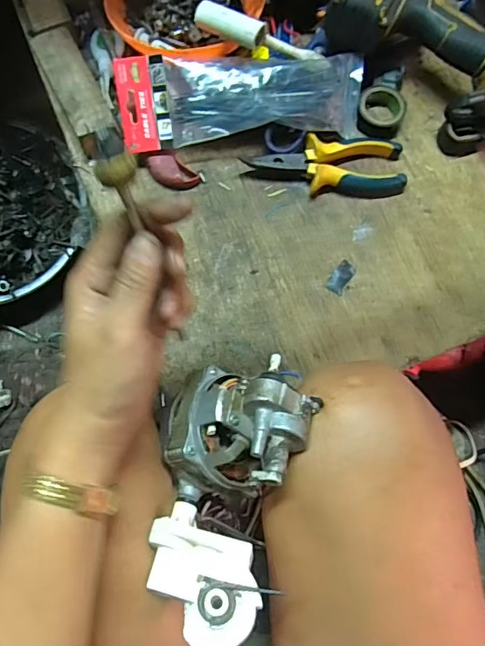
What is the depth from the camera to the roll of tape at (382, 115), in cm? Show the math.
Edge pixels: (382, 85), (382, 138)
Physical size parallel to the image plane: about 5.2 cm
Apparent size = 138 - 85 = 53 px
Focal length: about 490 px
Depth = focal length * physical size / apparent size = 490 * 5.2 / 53 = 48.1 cm
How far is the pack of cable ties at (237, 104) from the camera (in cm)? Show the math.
Edge pixels: (118, 105), (358, 102)
Physical size parallel to the image plane: about 22.3 cm
Apparent size = sqrt((358 - 118)^2 + (105 - 102)^2) = 240 px
Depth = focal length * physical size / apparent size = 490 * 22.3 / 240 = 45.5 cm
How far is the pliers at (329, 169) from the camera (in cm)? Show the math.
Edge pixels: (249, 168), (404, 174)
Physical size parallel to the image plane: about 14.9 cm
Apparent size = sqrt((404 - 249)^2 + (174 - 168)^2) = 155 px
Depth = focal length * physical size / apparent size = 490 * 14.9 / 155 = 47.1 cm
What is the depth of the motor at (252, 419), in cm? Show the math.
Edge pixels: (169, 410), (320, 409)
Physical size parallel to the image plane: about 10.3 cm
Apparent size = sqrt((320 - 169)^2 + (410 - 409)^2) = 151 px
Depth = focal length * physical size / apparent size = 490 * 10.3 / 151 = 33.4 cm
